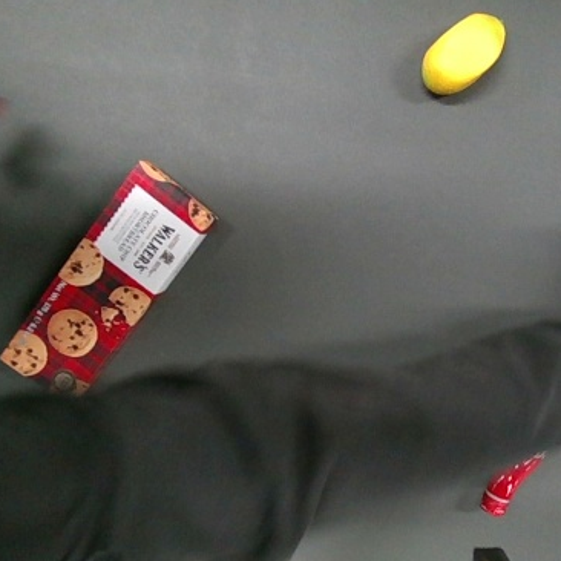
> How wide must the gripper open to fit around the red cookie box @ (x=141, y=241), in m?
0.079 m, roughly.
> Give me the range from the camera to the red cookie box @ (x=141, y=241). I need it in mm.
It's 518 mm away.
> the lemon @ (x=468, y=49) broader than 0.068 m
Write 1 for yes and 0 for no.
0
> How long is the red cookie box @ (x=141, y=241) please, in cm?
I make the red cookie box @ (x=141, y=241) about 21.7 cm.
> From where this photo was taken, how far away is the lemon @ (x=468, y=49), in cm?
Approximately 49.1 cm.
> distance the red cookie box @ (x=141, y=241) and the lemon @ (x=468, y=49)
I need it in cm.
About 32.0 cm.
